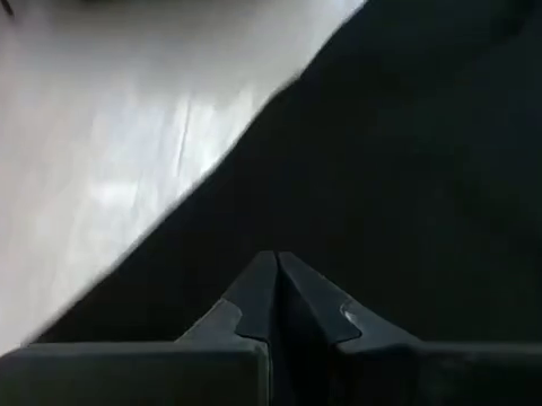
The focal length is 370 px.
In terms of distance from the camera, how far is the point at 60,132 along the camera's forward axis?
0.246m

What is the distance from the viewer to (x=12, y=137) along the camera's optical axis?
0.796ft

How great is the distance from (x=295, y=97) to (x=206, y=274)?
125 mm

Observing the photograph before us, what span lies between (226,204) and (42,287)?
0.380 ft

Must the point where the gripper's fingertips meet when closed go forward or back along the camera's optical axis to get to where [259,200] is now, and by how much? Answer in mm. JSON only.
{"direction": "forward", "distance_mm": 100}

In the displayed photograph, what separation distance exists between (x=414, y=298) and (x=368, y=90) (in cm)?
12.9

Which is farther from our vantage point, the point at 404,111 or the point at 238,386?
the point at 404,111

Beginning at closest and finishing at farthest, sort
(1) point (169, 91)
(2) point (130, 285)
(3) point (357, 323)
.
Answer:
(3) point (357, 323) < (2) point (130, 285) < (1) point (169, 91)

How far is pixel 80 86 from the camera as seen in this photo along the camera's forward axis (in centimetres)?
26.6

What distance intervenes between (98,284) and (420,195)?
0.609 feet

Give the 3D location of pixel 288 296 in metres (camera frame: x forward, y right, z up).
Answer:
(0.085, 0.004, -0.021)

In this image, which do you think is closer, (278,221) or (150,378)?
(150,378)

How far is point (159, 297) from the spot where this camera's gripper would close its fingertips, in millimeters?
106

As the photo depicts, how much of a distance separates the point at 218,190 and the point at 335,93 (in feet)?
0.321

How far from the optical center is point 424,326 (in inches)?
7.26

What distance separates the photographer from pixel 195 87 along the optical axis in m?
0.269

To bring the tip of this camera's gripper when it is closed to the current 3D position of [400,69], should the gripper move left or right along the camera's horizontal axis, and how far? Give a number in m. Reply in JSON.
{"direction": "right", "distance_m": 0.082}

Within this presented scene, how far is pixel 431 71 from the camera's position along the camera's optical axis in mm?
244

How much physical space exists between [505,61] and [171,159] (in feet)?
0.738

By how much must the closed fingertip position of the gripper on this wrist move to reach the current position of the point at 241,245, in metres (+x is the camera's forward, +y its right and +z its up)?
(0.089, -0.017, -0.003)

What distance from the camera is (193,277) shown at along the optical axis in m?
0.196

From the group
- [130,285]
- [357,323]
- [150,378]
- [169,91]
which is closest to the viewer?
[150,378]

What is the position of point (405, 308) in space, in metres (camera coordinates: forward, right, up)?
(0.187, 0.067, -0.053)

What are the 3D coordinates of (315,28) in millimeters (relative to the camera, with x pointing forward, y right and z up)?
(299, 35, 141)

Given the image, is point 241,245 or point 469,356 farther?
point 241,245

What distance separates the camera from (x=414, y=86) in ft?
0.788

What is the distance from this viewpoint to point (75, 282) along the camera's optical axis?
20.0 centimetres
